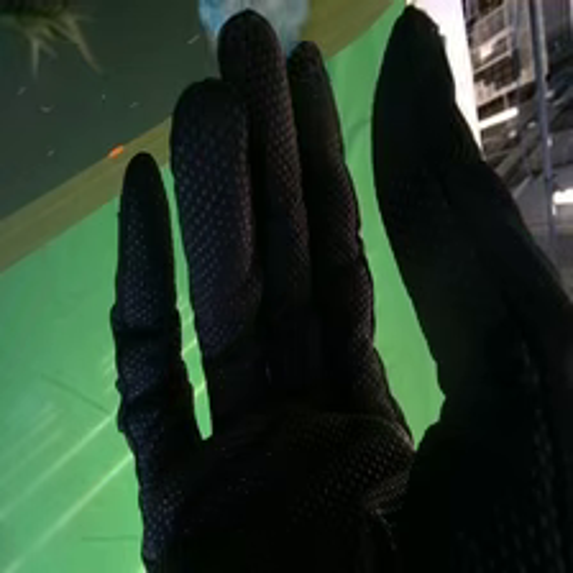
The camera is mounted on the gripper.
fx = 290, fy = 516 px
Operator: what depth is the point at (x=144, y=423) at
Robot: 10.6 centimeters
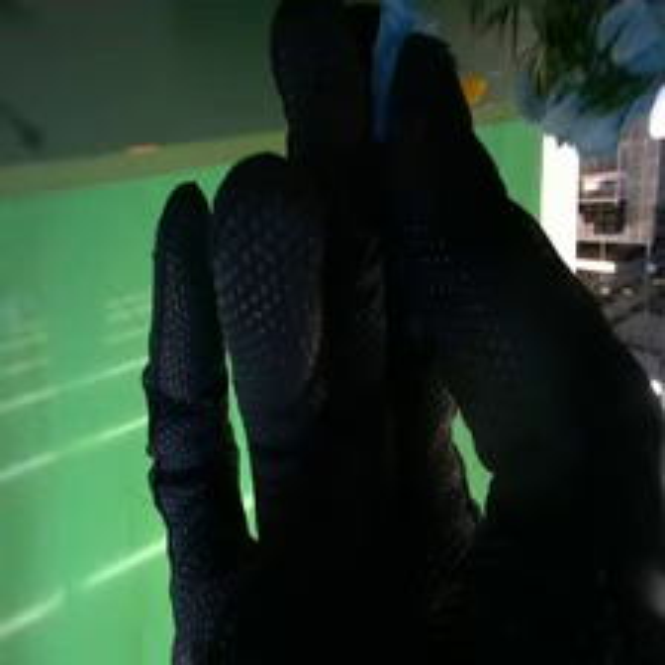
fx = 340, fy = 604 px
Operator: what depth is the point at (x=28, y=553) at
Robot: 40.9 centimeters
